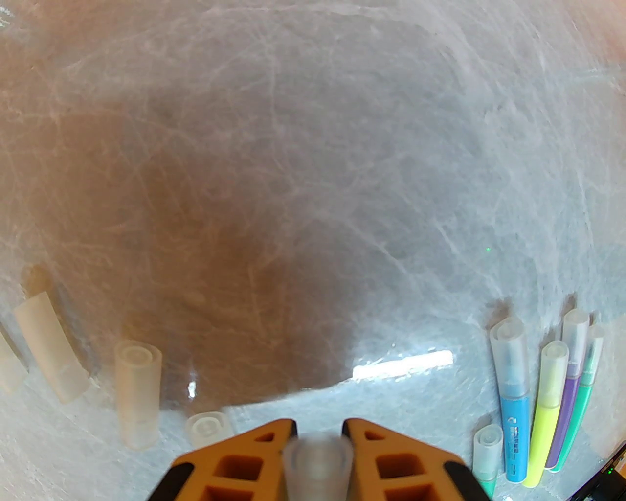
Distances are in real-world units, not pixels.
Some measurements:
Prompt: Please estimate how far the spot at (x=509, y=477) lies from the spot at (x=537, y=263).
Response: roughly 14.0 centimetres

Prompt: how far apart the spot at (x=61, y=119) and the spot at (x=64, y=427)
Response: roughly 11.9 centimetres

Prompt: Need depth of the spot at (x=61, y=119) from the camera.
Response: roughly 7.0 centimetres

